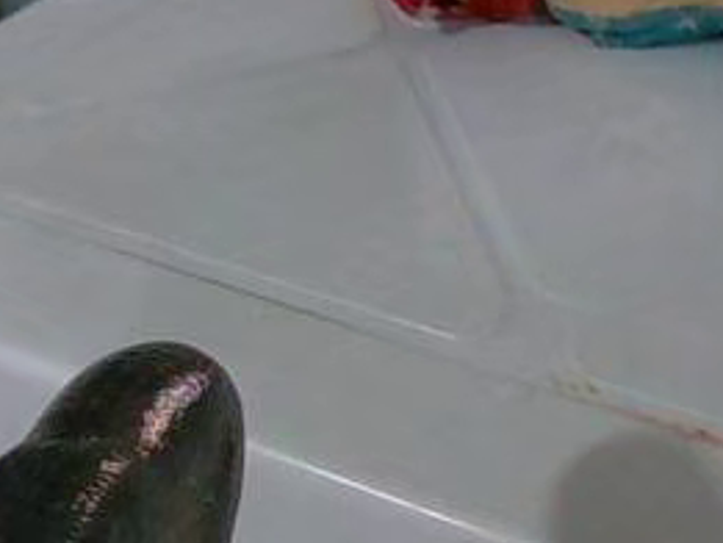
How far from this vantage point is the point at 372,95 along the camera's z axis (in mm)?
268

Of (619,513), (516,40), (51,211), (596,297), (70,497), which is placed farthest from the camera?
(516,40)

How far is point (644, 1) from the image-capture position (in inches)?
10.51

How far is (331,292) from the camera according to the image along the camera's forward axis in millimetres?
214

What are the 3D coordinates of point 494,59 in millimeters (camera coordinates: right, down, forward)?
(33, -52, 276)

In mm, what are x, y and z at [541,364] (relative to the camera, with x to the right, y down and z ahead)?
(32, 16, 194)

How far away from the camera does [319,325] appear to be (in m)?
0.21

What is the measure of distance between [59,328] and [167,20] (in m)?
0.12

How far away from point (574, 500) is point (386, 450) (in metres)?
0.03

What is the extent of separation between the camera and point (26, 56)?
29.3 cm

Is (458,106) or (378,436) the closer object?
(378,436)

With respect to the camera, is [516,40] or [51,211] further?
[516,40]

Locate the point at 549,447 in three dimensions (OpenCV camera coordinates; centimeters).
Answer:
(3.1, 2.8, 17.9)

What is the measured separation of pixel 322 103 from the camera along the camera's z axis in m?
0.27

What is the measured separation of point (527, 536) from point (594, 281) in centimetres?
6.1

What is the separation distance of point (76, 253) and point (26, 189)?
0.088 ft

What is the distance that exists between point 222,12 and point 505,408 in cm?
16.1

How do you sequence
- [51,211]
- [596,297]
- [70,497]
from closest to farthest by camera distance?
[70,497] < [596,297] < [51,211]

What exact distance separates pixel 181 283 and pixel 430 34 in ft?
0.35

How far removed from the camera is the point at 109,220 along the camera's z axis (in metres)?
0.24

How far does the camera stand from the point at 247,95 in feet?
0.89

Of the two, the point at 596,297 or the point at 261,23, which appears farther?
the point at 261,23

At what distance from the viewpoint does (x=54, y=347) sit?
0.21m
